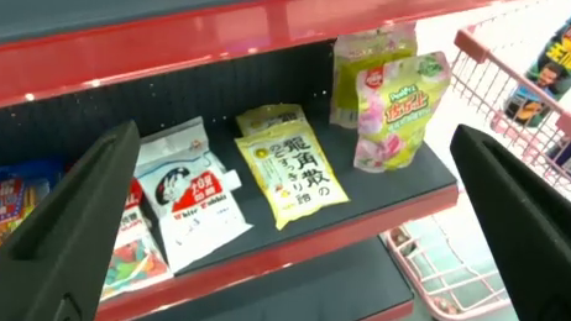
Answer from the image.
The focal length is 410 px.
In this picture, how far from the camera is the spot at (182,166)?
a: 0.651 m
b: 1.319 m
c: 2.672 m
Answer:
a
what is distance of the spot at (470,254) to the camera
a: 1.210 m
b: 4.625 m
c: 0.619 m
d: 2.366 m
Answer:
a
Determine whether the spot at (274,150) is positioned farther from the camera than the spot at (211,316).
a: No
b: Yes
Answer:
a
